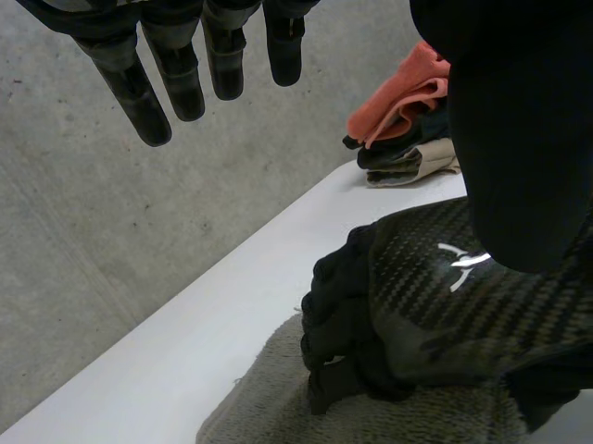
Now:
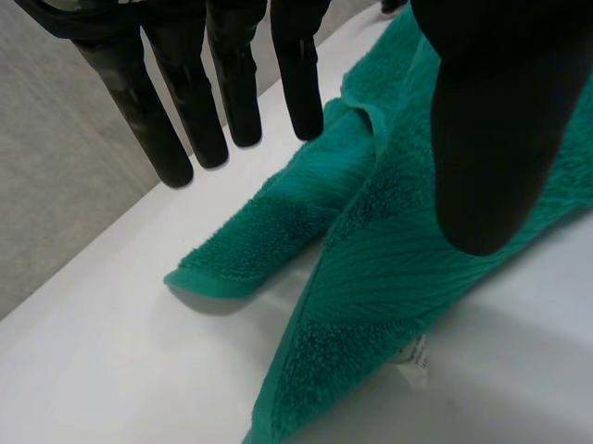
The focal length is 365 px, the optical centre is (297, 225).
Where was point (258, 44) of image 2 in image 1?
[256, 189]
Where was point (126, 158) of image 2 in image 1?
[121, 293]
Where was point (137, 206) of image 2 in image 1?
[125, 343]
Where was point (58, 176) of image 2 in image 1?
[52, 311]
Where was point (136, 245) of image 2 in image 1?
[123, 406]
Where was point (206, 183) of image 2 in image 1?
[199, 340]
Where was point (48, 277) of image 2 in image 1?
[16, 419]
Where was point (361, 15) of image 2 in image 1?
[348, 169]
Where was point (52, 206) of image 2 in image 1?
[39, 342]
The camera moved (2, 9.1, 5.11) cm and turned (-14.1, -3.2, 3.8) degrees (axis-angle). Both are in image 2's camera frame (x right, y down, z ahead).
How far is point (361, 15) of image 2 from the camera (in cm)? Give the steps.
Same point in image 1: (348, 169)
Lens distortion: small
Without the rotation = (348, 169) rotated by (14.1, 3.2, -3.8) degrees = (366, 66)
Parallax in y = 66 - 15 = 51 px
Pixels from centre = 66 - 225 = -159 px
Depth = (focal length * move down - pixels from centre * move ahead) / parallax = (365 * 9.1 - (-159) * 5.11) / 51 = (3321.5 - (-812.49)) / 51 = 4133.99 / 51 = 81.1 cm
